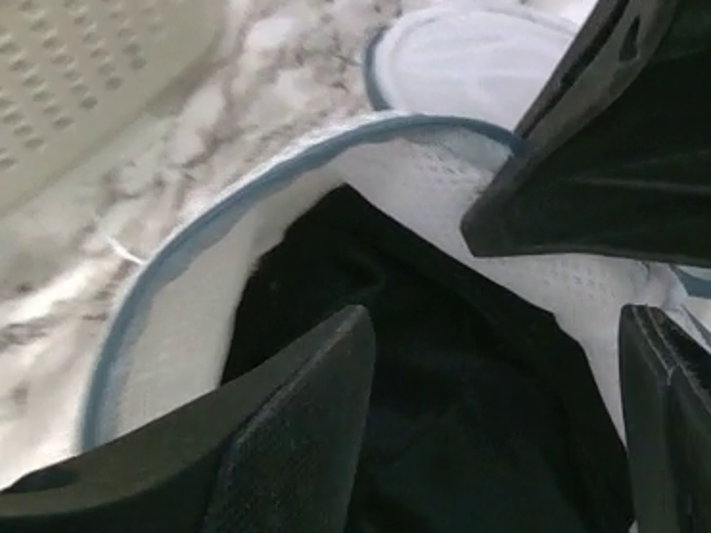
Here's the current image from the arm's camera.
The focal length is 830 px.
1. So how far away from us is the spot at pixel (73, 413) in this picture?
Roughly 30.5 cm from the viewpoint.
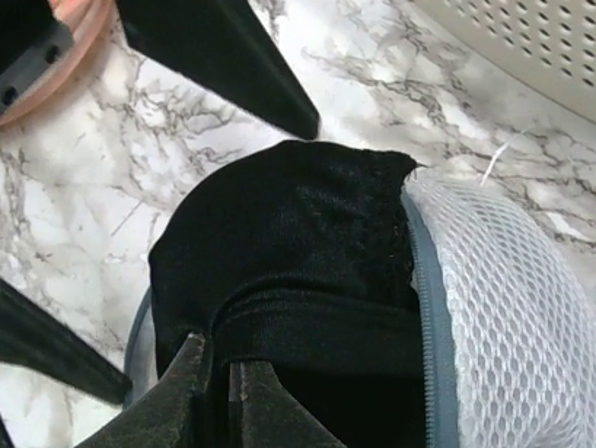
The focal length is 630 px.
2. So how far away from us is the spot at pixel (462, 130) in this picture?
Roughly 33.2 cm from the viewpoint.
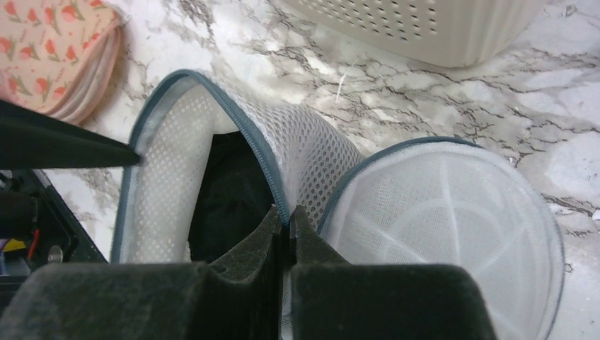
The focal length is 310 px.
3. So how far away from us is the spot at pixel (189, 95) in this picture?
Roughly 17.9 cm from the viewpoint.
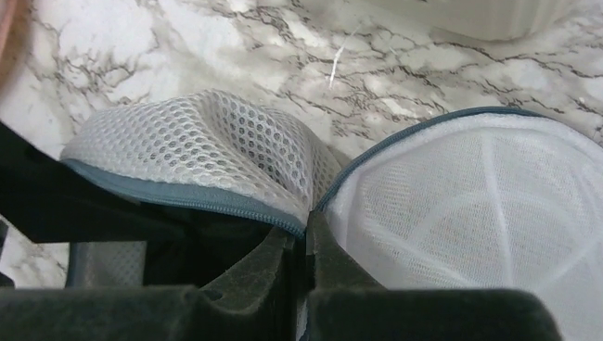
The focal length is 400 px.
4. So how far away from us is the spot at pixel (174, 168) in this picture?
Roughly 14.9 cm from the viewpoint.
